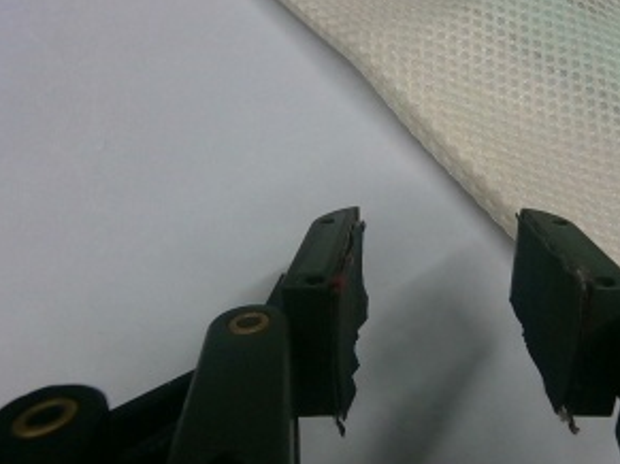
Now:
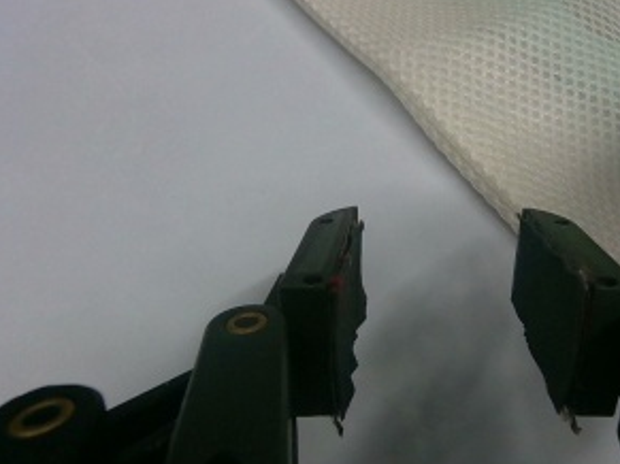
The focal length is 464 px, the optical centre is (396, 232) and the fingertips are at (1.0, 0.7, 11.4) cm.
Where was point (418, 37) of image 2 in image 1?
[389, 17]
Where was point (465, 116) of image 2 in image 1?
[439, 98]
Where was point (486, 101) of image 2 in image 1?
[462, 82]
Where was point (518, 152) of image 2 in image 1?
[496, 135]
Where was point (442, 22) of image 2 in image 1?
[414, 0]
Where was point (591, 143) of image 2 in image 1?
[574, 123]
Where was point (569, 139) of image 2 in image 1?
[551, 119]
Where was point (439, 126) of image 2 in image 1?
[413, 110]
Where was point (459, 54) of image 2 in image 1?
[432, 33]
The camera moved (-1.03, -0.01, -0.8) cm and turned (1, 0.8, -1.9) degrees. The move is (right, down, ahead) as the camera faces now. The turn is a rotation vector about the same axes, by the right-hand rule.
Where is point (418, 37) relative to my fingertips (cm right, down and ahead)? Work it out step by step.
In image 1: (389, 17)
Lens distortion: small
Corrected for the turn = (389, 17) rotated by (-1, -0.8, 1.9) degrees = (390, 26)
Disparity in x = 390 - 418 = -28 px
Pixels from centre = 390 - 396 = -6 px
Depth = (focal length * move right - pixels from centre * move ahead) / disparity = (464 * (-1.03) - (-6) * (-0.8)) / (-28) = (-477.92 - 4.8) / (-28) = -482.72 / (-28) = 17.2 cm
Right of the camera = (x - centre x) * depth / focal length = (418 - 396) * 17.2 / 464 = 0.8 cm
Down from the camera = (y - centre y) * depth / focal length = (37 - 232) * 17.2 / 464 = -7.2 cm
From the fingertips = (right, down, depth) - fingertips = (0.8, -7.2, 17.2) - (1.0, 0.7, 11.4) = (-0.2, -7.9, 5.8) cm
Between the fingers? no
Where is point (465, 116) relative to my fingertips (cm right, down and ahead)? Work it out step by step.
In image 1: (439, 98)
Lens distortion: small
Corrected for the turn = (439, 98) rotated by (-1, -0.8, 1.9) degrees = (437, 108)
Disparity in x = 437 - 465 = -28 px
Pixels from centre = 437 - 396 = 41 px
Depth = (focal length * move right - pixels from centre * move ahead) / disparity = (464 * (-1.03) - 41 * (-0.8)) / (-28) = (-477.92 - (-32.8)) / (-28) = -445.12 / (-28) = 15.9 cm
Right of the camera = (x - centre x) * depth / focal length = (465 - 396) * 15.9 / 464 = 2.4 cm
Down from the camera = (y - centre y) * depth / focal length = (116 - 232) * 15.9 / 464 = -4.0 cm
From the fingertips = (right, down, depth) - fingertips = (2.4, -4.0, 15.9) - (1.0, 0.7, 11.4) = (1.4, -4.7, 4.5) cm
Between the fingers? no
